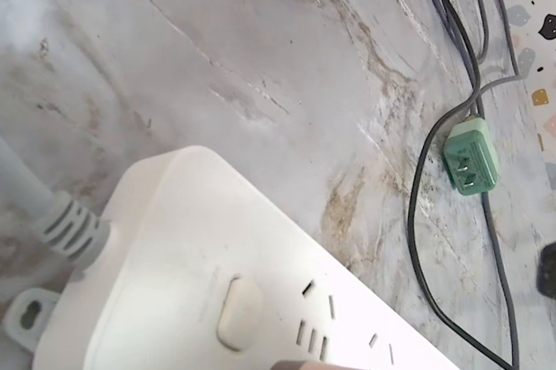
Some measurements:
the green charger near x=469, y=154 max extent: 1.9 in
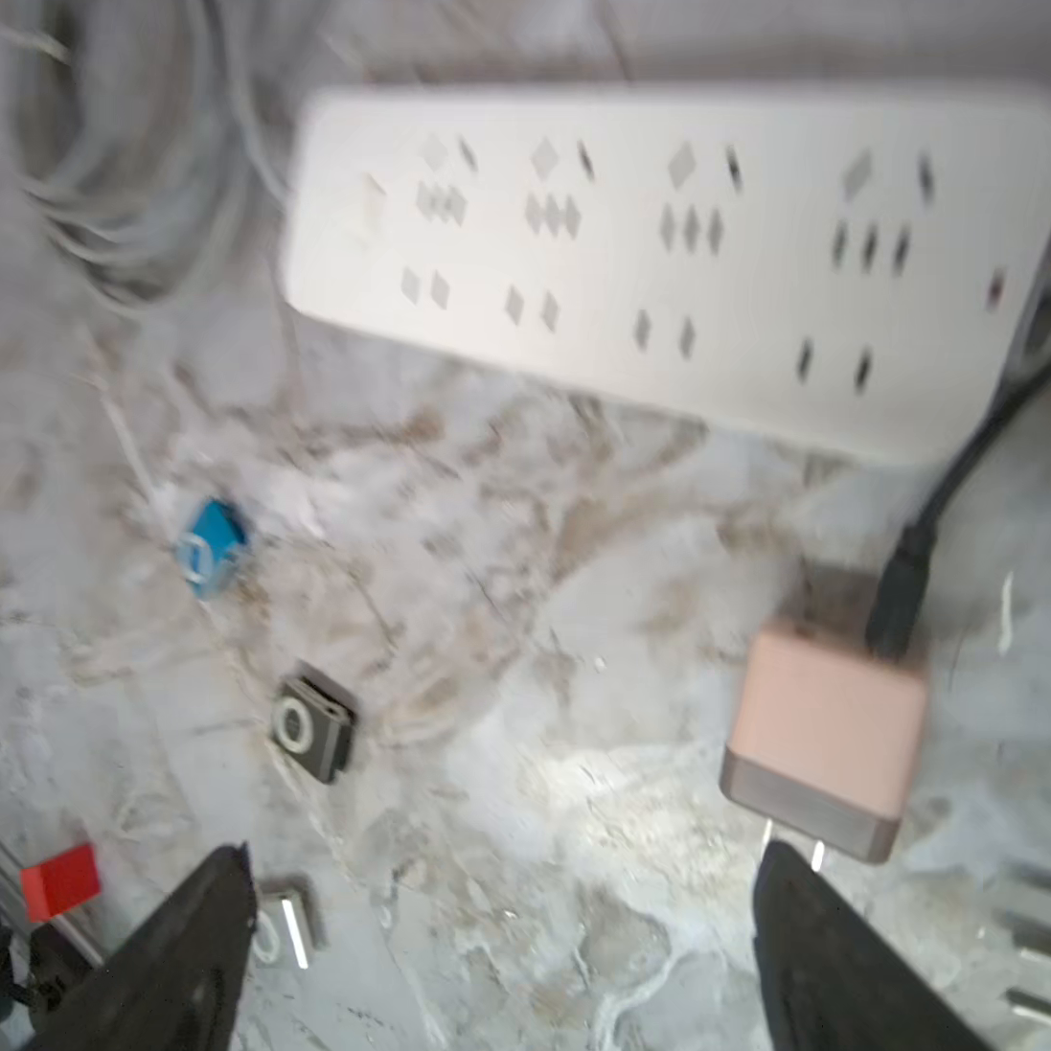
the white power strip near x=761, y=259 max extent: 9.2 in
